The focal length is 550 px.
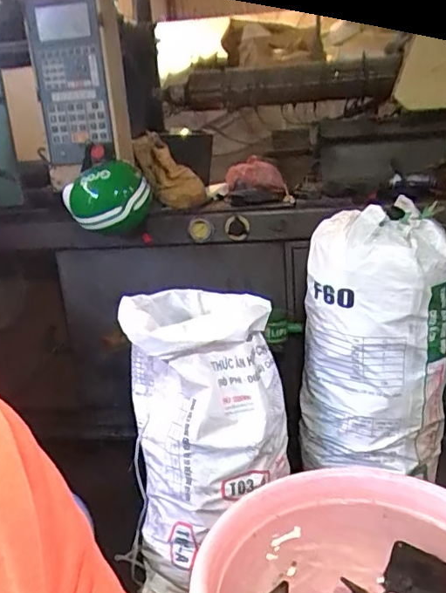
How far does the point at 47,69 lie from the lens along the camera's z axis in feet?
5.851

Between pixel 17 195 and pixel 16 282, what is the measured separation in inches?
13.20

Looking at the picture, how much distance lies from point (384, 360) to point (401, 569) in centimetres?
65.0

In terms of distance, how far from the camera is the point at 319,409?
1.510m

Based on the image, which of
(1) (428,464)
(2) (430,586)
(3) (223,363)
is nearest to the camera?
(2) (430,586)

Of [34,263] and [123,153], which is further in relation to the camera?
[34,263]

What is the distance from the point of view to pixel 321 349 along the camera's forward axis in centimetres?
145.4

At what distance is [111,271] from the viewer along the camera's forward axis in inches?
74.48

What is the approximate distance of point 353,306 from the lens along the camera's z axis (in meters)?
1.378

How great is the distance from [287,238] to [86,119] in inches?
29.64

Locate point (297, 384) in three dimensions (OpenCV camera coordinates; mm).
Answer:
(221, 261, 1628)

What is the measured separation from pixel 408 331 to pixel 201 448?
23.17 inches

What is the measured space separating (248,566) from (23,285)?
1.551 m

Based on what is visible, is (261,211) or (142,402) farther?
(261,211)

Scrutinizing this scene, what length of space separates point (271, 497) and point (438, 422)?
2.629ft

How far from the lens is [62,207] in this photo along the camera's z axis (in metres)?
1.866

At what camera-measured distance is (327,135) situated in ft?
7.172

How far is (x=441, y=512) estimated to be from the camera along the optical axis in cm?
80.9

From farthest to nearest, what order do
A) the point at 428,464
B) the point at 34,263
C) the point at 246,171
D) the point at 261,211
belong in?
1. the point at 246,171
2. the point at 34,263
3. the point at 261,211
4. the point at 428,464

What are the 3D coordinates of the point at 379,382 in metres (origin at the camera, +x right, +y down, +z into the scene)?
(0.391, 0.215, 1.367)

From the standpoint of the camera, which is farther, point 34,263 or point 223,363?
point 34,263

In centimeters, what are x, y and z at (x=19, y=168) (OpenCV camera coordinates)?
(-70.4, -44.3, 190.4)

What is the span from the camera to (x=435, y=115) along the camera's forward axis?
206.6 cm
